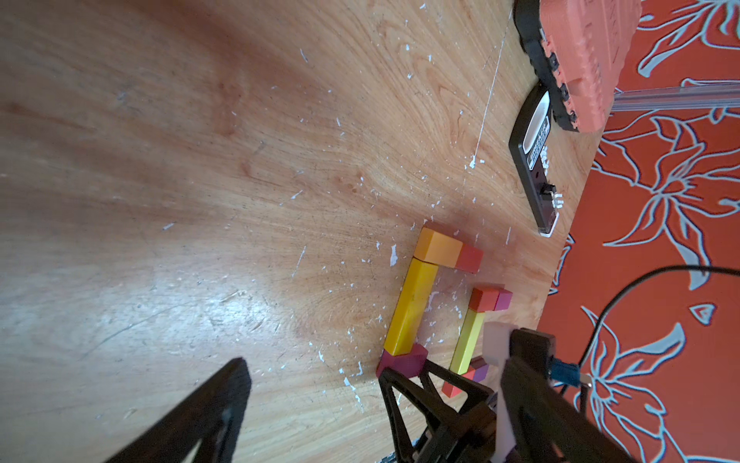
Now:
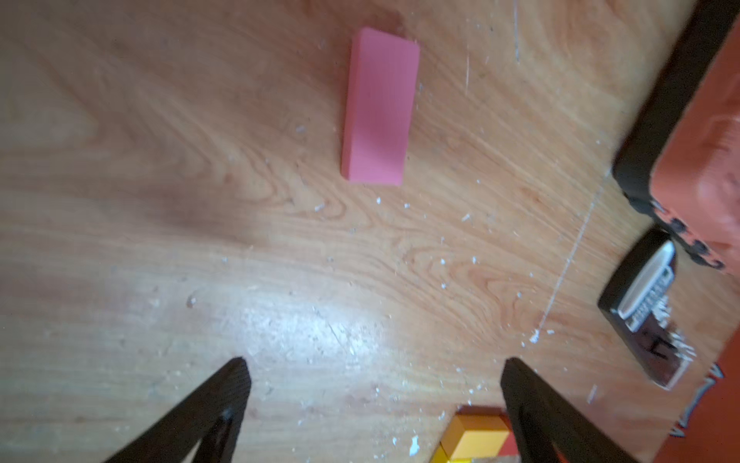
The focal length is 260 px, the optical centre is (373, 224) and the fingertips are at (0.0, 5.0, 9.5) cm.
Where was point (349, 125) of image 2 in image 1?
out of view
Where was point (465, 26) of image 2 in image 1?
out of view
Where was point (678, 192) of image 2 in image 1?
[555, 10]
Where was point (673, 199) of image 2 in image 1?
[552, 21]
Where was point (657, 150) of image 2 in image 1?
out of view
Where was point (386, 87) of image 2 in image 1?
out of view
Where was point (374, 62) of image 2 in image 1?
out of view
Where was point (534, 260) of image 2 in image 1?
[470, 80]
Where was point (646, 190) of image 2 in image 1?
[536, 15]
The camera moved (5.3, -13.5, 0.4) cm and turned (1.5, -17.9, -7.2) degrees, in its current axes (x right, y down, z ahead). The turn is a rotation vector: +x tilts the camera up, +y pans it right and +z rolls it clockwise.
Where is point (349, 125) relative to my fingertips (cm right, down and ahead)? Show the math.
Match in image 1: out of view, so can't triangulate
Estimated depth ≈ 11.9 cm
Right of the camera ≈ -1.1 cm
Down from the camera ≈ -4.2 cm
From the fingertips = (right, down, depth) - fingertips = (-1.1, -4.2, 11.9) - (0.0, 5.0, 9.5) = (-1.1, -9.2, 2.4) cm
Would the fingertips close on that exact spot? no
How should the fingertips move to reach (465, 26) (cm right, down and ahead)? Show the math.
Match in image 1: out of view, so can't triangulate
Estimated depth ≈ 13.7 cm
Right of the camera ≈ 4.8 cm
Down from the camera ≈ -9.8 cm
From the fingertips = (right, down, depth) - fingertips = (4.8, -9.8, 13.7) - (0.0, 5.0, 9.5) = (4.8, -14.8, 4.2) cm
Would the fingertips close on that exact spot? no
